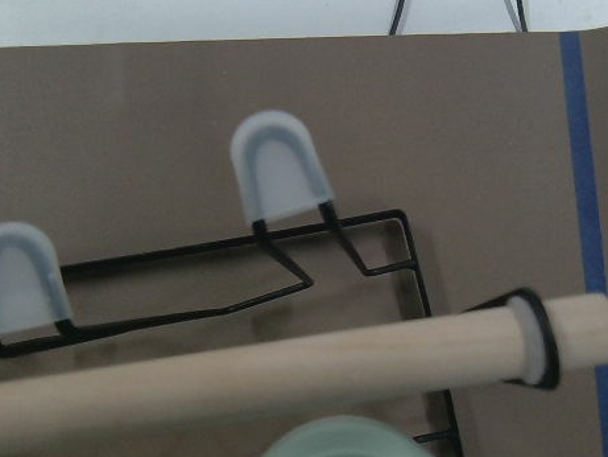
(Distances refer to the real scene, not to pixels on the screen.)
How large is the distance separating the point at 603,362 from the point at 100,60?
0.946 ft

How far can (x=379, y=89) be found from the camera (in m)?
0.31

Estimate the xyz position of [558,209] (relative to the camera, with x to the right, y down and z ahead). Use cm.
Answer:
(12.3, -0.9, 29.0)

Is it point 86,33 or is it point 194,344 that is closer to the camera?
point 194,344

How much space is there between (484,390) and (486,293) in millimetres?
45

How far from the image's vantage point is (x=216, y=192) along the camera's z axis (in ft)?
1.00

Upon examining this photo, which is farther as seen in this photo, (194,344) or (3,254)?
(194,344)

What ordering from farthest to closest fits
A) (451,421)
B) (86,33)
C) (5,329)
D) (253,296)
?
(86,33) → (253,296) → (451,421) → (5,329)

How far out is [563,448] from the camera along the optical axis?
0.883 ft

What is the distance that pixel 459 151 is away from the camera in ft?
0.98

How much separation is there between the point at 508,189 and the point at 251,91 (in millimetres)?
136

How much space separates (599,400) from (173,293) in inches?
8.12

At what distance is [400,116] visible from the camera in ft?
1.00

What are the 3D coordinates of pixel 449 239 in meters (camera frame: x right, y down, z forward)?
(0.070, 0.005, 0.291)

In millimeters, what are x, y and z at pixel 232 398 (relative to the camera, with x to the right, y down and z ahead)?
(-13, 31, 110)

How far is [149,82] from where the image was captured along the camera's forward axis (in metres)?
0.32

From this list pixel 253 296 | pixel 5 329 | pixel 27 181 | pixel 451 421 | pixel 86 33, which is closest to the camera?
pixel 5 329

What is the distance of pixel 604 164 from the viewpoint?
293mm

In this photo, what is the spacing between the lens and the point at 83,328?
0.29 metres

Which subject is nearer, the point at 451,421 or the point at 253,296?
the point at 451,421

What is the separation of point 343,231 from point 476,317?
0.18 m

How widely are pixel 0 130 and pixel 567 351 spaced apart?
11.84 inches

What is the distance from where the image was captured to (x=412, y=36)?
313 mm
